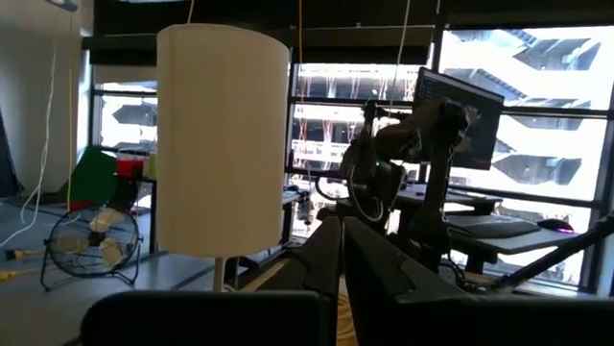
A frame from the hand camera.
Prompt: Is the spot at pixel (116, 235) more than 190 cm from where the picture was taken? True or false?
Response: true

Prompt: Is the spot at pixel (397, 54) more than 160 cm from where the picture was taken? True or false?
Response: true

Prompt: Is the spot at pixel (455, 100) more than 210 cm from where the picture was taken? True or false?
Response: false

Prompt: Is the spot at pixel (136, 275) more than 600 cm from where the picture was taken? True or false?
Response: false

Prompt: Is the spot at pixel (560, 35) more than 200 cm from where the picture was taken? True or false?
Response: true

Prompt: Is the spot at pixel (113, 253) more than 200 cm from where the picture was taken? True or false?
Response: true

